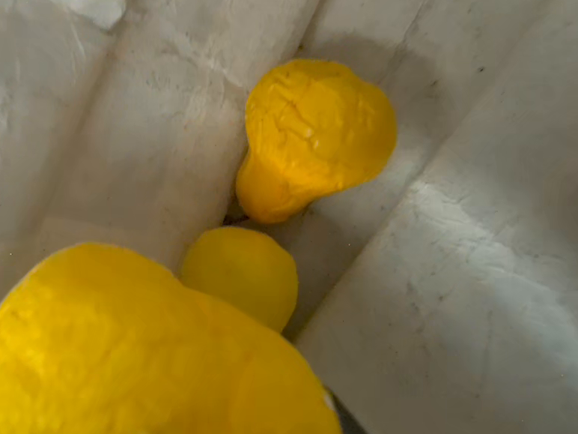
Question: From the camera's point of view, is the lemon at x=142, y=405 or point x=416, y=352 farther away?
Answer: point x=416, y=352

Question: From the camera's point of view, is point x=118, y=395 or point x=560, y=387 farther away?
Answer: point x=560, y=387

Question: From the camera's point of view, is point x=137, y=336 or point x=316, y=222 farther away?
Answer: point x=316, y=222

Question: Compute the depth of point x=150, y=380 in camera coordinates.
Answer: 6.9 cm

Question: Estimate depth: point x=130, y=340.
Answer: 7.0 cm

